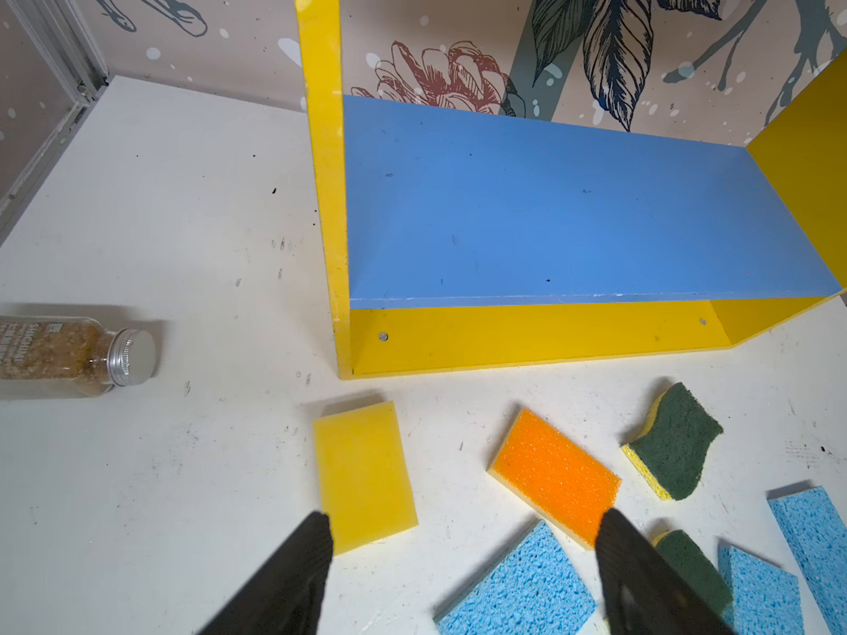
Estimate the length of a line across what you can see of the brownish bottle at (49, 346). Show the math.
Real size ≈ 5.8 cm
Edges: (49, 317), (49, 398)
Size in the image = 398 − 317 = 81 px
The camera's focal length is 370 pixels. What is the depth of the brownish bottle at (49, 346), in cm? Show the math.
Distance = focal length × real size ÷ size in the image = 370 × 5.8 ÷ 81 = 26.5 cm
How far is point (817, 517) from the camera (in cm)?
40.1
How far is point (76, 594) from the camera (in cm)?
25.0
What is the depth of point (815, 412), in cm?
48.9
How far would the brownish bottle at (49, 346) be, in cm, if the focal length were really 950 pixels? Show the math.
Distance = focal length × real size ÷ size in the image = 950 × 5.8 ÷ 81 = 68.0 cm
